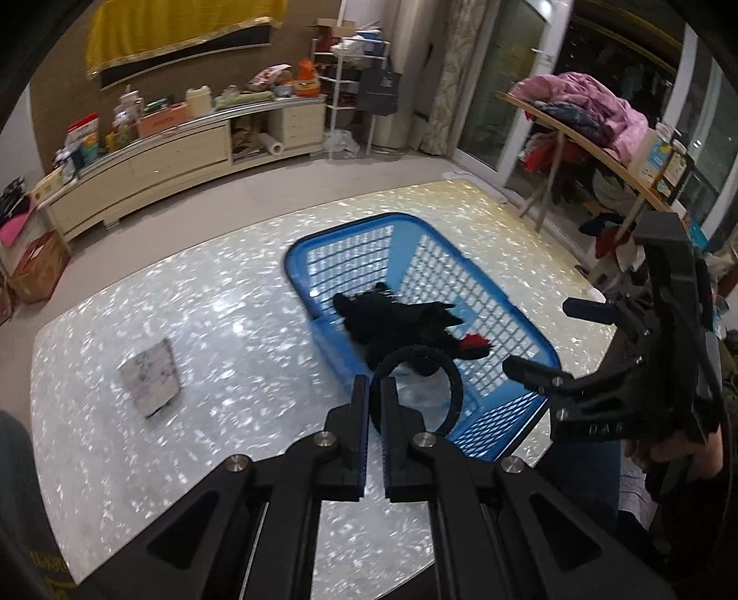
Depth estimate for the spot at <498, 273>, please.

The spot at <498, 273> lies at roughly 49.9 centimeters from the camera.

How far is the spot at <150, 378> from me, looking through this camera?

In this image, the depth of the spot at <150, 378> is roughly 27.1 centimeters.

Is the spot at <589, 358> nearer to the point the photo was taken from than the spot at <161, 449>?

No

Say the depth of the spot at <343, 421>.

From the lens, the spot at <343, 421> is about 8.9 centimeters away.

